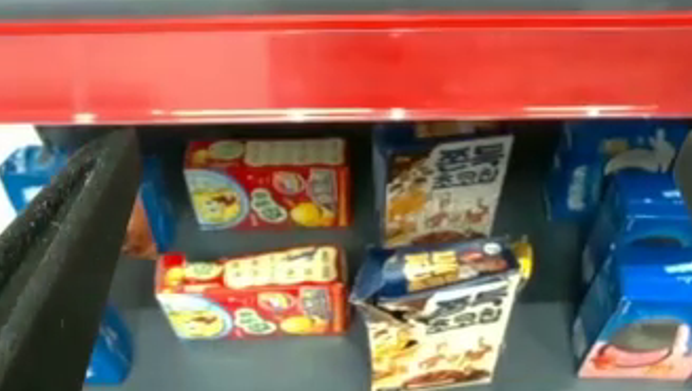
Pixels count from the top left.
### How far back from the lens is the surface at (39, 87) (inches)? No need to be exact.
11in.

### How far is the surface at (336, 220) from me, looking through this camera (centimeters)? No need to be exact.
66cm.

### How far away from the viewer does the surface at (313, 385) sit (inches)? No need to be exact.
23in.

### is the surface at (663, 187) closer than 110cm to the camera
Yes.

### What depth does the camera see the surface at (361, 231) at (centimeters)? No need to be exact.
66cm.

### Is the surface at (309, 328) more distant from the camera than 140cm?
No.

